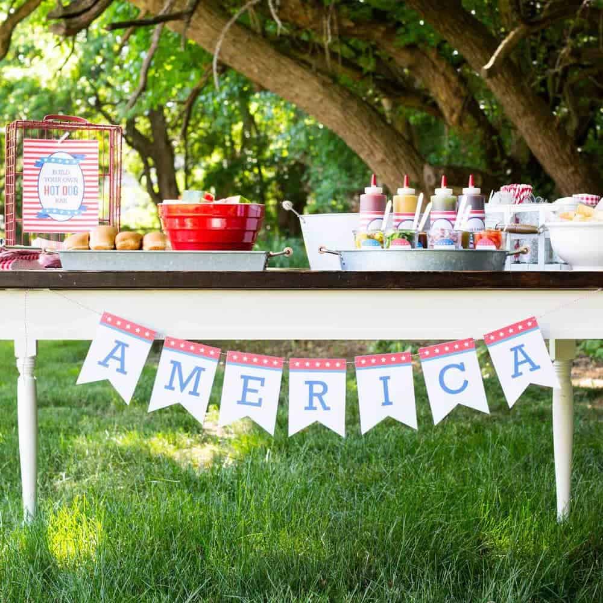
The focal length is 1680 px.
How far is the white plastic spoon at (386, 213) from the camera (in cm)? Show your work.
Edges: (390, 200), (383, 231)
Real size across the view: about 8.6 cm
Apparent size = sqrt((390 - 383)^2 + (231 - 200)^2) = 32 px
Distance from the camera = focal length * real size / apparent size = 1680 * 8.6 / 32 = 451.5 cm
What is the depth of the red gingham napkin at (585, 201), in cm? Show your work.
Edges: (572, 196), (599, 201)
Real size across the view: about 8.0 cm
Apparent size = sqrt((599 - 572)^2 + (201 - 196)^2) = 27 px
Distance from the camera = focal length * real size / apparent size = 1680 * 8.0 / 27 = 497.8 cm
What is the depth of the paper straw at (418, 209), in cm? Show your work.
Edges: (421, 192), (414, 230)
Real size across the view: about 10.2 cm
Apparent size = sqrt((421 - 414)^2 + (230 - 192)^2) = 39 px
Distance from the camera = focal length * real size / apparent size = 1680 * 10.2 / 39 = 439.4 cm
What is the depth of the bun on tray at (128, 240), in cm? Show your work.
Edges: (114, 241), (142, 241)
Real size across the view: about 7.0 cm
Apparent size = 142 - 114 = 28 px
Distance from the camera = focal length * real size / apparent size = 1680 * 7.0 / 28 = 420.0 cm
